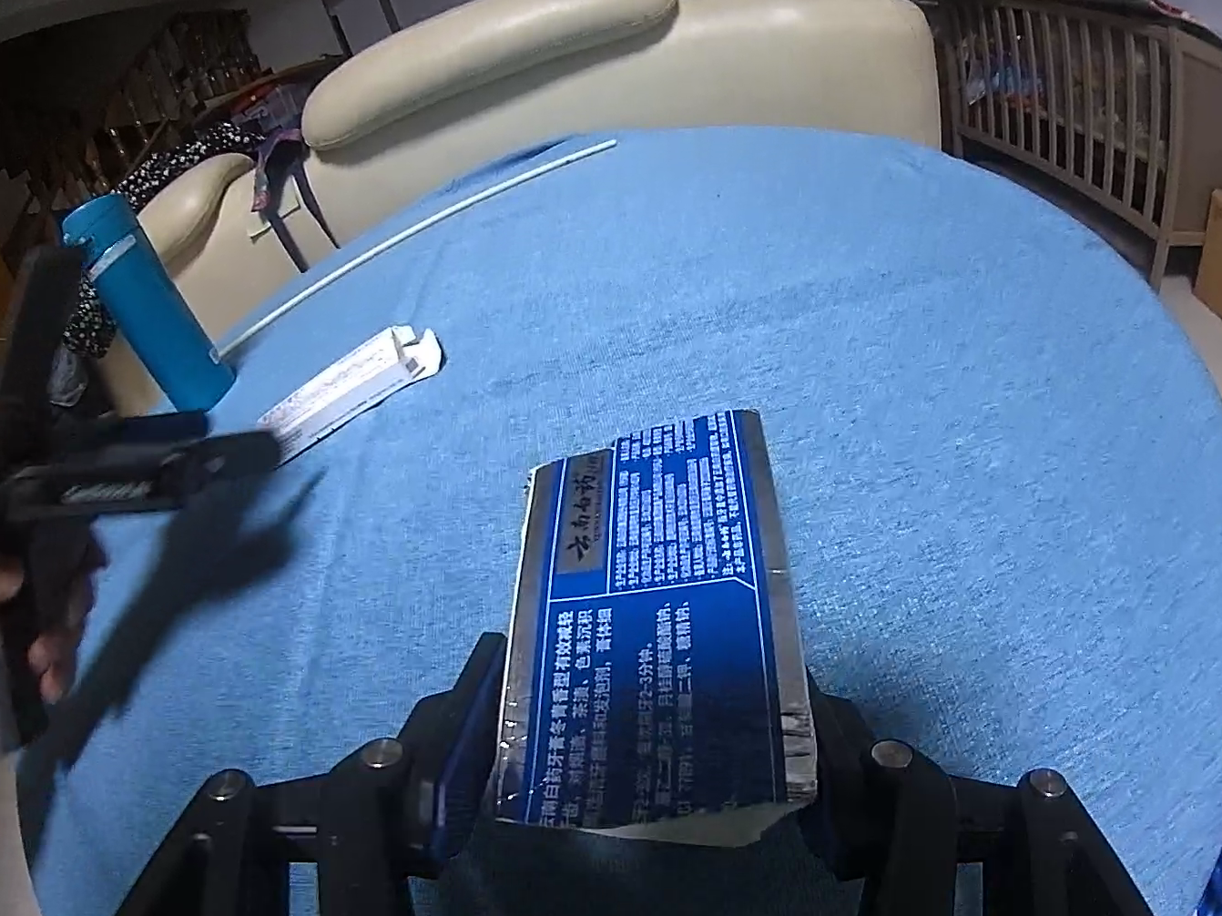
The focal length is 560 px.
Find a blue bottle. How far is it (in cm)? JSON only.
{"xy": [202, 374], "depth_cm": 36.7}
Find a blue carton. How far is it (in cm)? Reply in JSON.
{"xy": [657, 711], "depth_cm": 8.9}
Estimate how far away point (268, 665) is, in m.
0.171
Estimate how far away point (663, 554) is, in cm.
11.5
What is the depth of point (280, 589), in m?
0.197
